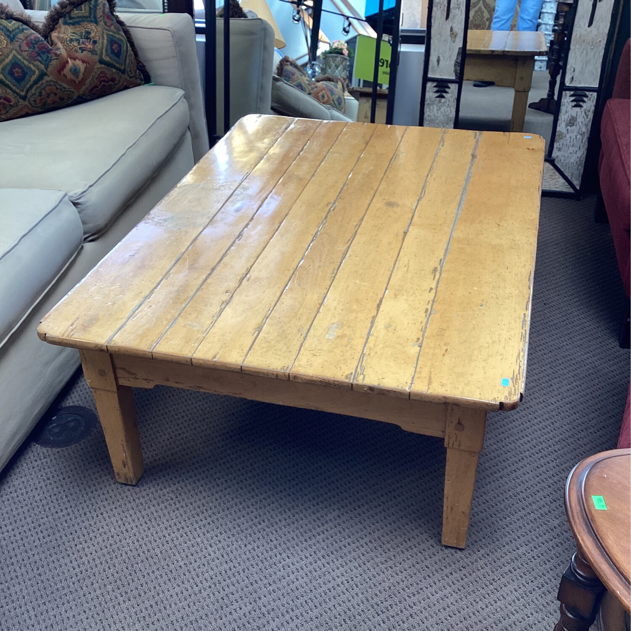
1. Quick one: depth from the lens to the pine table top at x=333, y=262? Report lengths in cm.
about 230.8 cm
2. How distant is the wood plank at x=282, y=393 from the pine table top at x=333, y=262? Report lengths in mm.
about 337 mm
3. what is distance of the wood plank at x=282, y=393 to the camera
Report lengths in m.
about 2.169 m
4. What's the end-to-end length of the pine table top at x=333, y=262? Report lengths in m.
about 1.128 m
